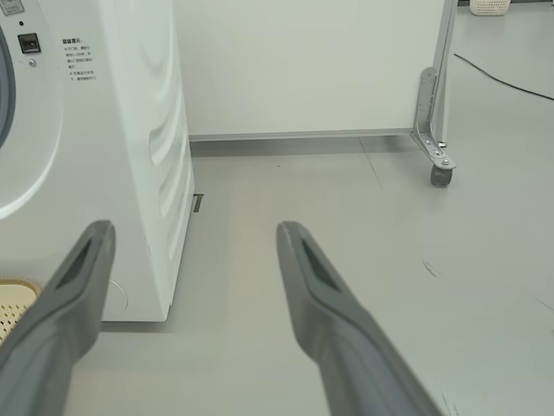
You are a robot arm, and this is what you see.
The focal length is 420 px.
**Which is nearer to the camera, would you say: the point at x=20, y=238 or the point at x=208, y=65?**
The point at x=20, y=238

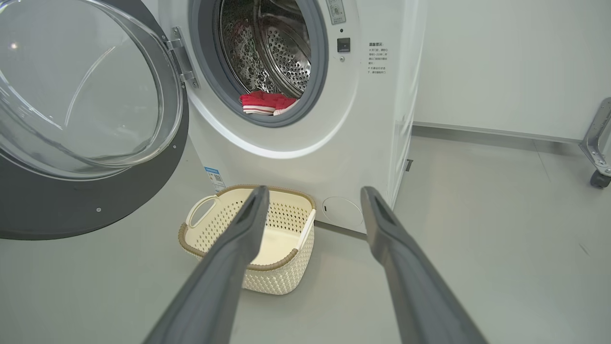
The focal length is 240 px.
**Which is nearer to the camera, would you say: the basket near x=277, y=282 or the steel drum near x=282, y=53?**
The basket

